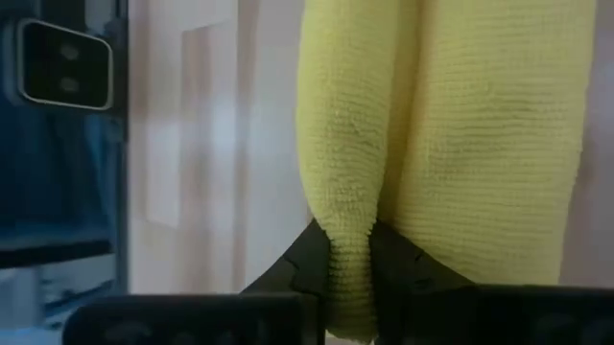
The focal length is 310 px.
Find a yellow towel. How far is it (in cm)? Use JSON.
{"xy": [444, 80], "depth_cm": 8.3}
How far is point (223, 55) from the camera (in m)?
0.14
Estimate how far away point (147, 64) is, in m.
0.18
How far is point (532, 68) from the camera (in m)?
0.07
